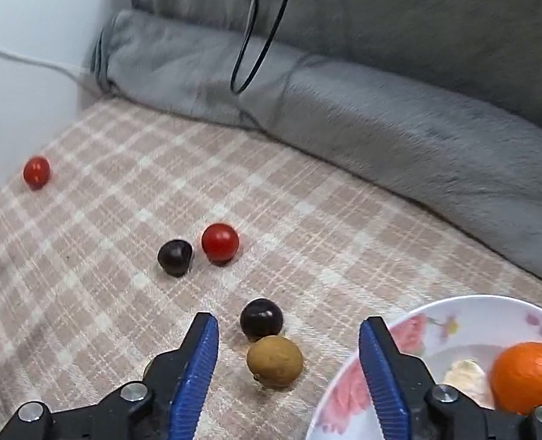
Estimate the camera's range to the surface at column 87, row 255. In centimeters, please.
25.7
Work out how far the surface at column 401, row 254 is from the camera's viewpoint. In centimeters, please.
23.2
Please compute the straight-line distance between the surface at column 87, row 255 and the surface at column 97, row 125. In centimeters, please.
19.0
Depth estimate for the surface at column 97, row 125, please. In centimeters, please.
37.5
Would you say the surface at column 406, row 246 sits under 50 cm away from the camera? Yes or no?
Yes.
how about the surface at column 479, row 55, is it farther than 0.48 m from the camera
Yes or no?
No.
